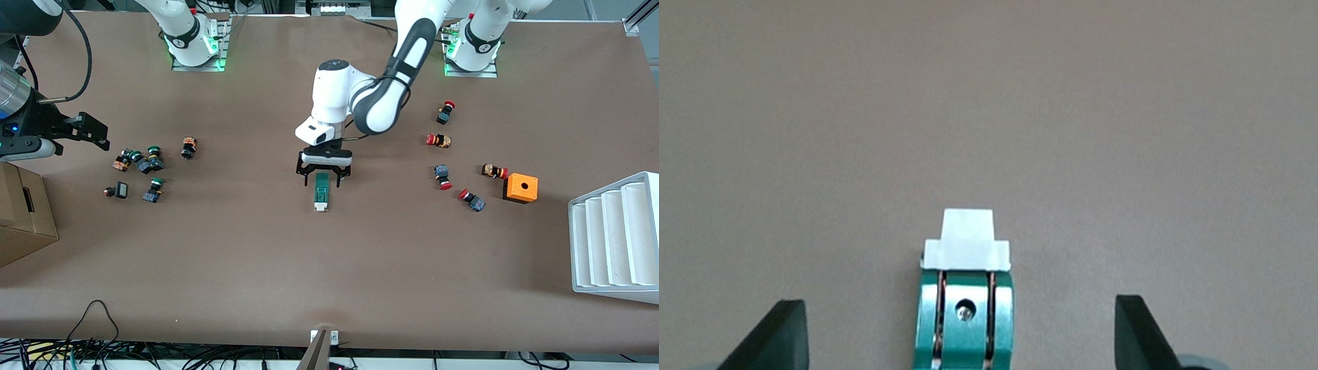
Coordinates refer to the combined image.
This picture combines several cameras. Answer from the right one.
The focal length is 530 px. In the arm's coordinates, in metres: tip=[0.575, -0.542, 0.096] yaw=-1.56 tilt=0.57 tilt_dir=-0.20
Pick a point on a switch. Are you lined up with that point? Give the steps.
Switch: pixel (965, 338)
Where the gripper would land: (955, 323)
Offset right in the image ≈ 0.005 m
Offset up in the image ≈ -0.005 m
Image right, in the arm's axes = (cos(yaw), sin(yaw)) = (cos(-1.56), sin(-1.56)) = (0.011, -1.000)
Image up, in the arm's axes = (-sin(yaw), cos(yaw)) = (1.000, 0.011)
Move = offset right * image right + offset up * image up = 0.005 * (0.011, -1.000) + (-0.005) * (1.000, 0.011) = (-0.005, -0.005) m
Goal = tip + move = (0.575, -0.542) + (-0.005, -0.005) = (0.570, -0.547) m
Length of the move = sqrt((-0.005)^2 + (-0.005)^2) = 0.007 m
Lined up (within 0.02 m)? 0.007 < 0.02, so yes
